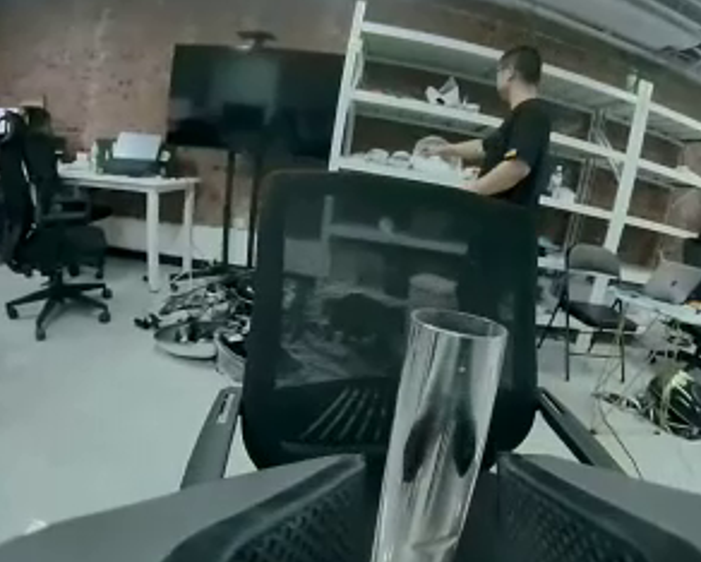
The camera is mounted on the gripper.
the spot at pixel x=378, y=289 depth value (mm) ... 601
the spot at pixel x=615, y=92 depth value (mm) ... 2004
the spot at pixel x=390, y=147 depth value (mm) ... 2951
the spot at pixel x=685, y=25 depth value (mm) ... 1787
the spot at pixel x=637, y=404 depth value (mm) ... 1627
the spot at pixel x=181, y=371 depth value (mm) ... 1842
